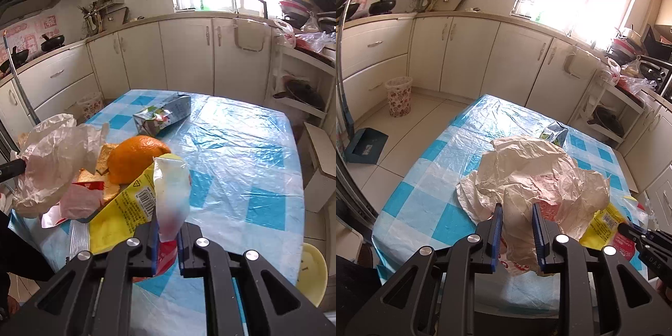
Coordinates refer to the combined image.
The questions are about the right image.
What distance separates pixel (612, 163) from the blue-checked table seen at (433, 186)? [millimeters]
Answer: 480
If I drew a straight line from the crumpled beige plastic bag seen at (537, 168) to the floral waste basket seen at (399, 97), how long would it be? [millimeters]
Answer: 1114
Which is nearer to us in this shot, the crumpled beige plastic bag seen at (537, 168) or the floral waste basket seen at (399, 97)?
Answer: crumpled beige plastic bag
